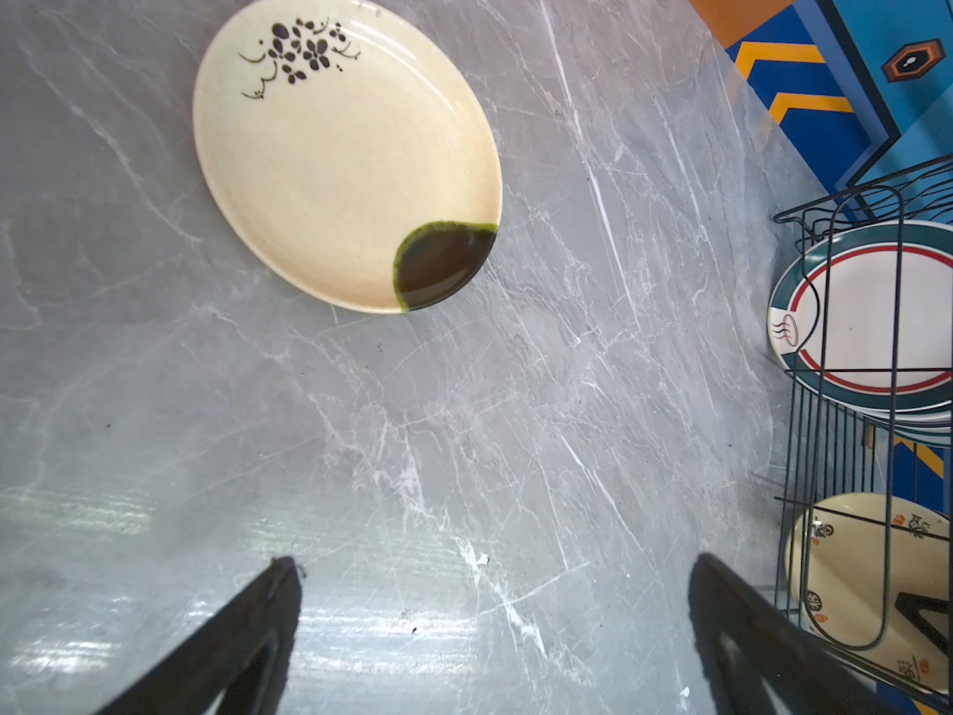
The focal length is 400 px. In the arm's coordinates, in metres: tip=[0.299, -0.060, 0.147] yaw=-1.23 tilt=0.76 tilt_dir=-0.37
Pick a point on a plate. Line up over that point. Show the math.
Plate: at (342, 132)
Where the gripper would land: (353, 476)
Error right in the picture ≈ -0.012 m
Error up in the picture ≈ 0.169 m
Picture right, in the arm's axes = (cos(yaw), sin(yaw)) = (cos(-1.23), sin(-1.23)) = (0.334, -0.942)
Picture up, in the arm's axes = (-sin(yaw), cos(yaw)) = (0.942, 0.334)
Move = error right × picture right + error up × picture up = -0.012 × (0.334, -0.942) + 0.169 × (0.942, 0.334) = (0.155, 0.068) m
New position = tip + move = (0.299, -0.060) + (0.155, 0.068) = (0.454, 0.008) m
Distance to move = √(0.155² + 0.068²) = 0.169 m
Already lined up (within 0.02 m)? 0.169 ≥ 0.02, so no
